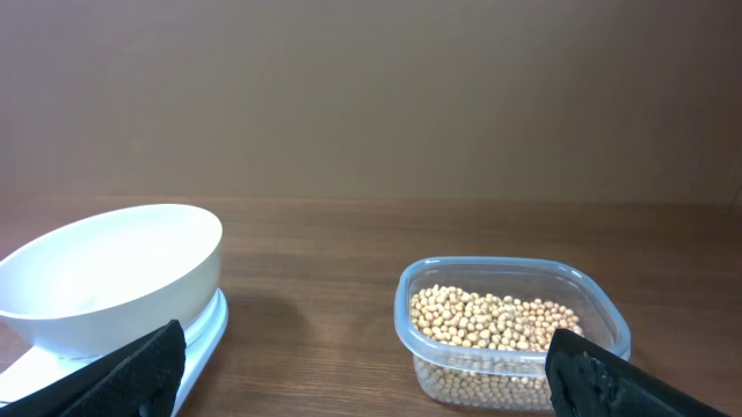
Question: For the gripper to line up with the scale at 39,368, what vertical move in the tool frame is needed? Use millimetres.
Answer: down by 172

Question: Quick one: lateral offset from the jaws to the bowl at 117,273? Use millimetres.
Answer: left by 245

Question: Need the left-right offset of the scale at 39,368 wrt the fingertips. Use millimetres.
Answer: left by 265

Question: Would moving the gripper 120 mm in its pointing direction leave it still before the bowl at 117,273?
Answer: Yes

